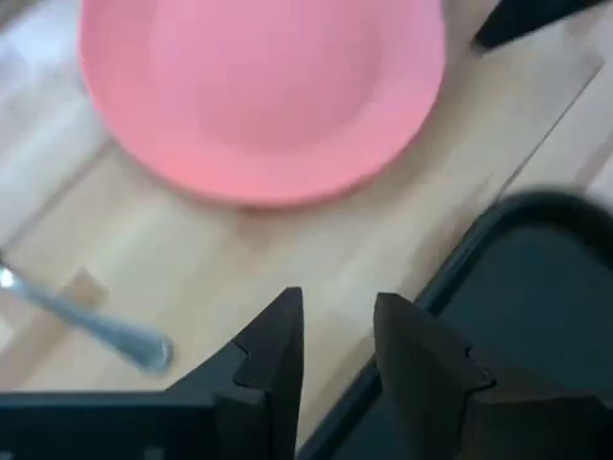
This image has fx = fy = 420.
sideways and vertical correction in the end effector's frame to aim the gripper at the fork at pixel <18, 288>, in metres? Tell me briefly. Move 0.191 meters to the left and 0.065 meters down.
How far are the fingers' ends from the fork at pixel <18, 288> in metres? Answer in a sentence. The straight-line distance between the gripper tips and the fork at pixel <18, 288> is 0.244 meters.
